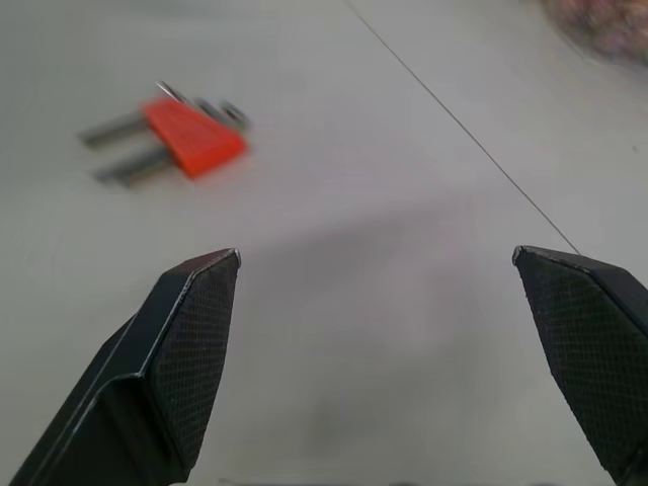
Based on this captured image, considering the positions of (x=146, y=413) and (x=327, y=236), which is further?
(x=327, y=236)

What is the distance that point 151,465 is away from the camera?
0.206ft

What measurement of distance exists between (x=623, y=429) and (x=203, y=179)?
0.162 metres

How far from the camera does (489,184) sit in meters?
0.220

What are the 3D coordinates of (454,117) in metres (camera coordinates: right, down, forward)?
(0.086, -0.079, 0.253)

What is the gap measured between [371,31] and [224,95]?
14.4 cm

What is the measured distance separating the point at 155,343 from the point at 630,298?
0.078 metres

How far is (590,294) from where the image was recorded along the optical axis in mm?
72

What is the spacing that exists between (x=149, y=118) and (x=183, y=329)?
0.488 ft

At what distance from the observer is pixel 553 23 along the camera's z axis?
1.137 ft

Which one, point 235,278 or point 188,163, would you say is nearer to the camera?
point 235,278

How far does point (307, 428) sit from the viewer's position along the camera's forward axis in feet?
0.322

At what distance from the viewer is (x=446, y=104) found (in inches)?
10.18

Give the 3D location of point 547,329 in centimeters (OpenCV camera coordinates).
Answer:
(5.0, 1.9, 8.8)

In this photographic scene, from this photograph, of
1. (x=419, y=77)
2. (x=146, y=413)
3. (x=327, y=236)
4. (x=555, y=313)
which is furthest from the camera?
(x=419, y=77)

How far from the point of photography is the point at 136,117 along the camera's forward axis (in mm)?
191

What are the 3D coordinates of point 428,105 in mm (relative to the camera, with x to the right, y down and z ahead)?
(70, -87, 253)

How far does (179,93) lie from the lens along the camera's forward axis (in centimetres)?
20.7

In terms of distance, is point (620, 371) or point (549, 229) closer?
point (620, 371)

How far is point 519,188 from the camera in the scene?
0.736ft

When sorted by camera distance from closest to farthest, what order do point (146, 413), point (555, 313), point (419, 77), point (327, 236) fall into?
point (146, 413) → point (555, 313) → point (327, 236) → point (419, 77)

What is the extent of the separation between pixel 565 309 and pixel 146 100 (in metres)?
0.200
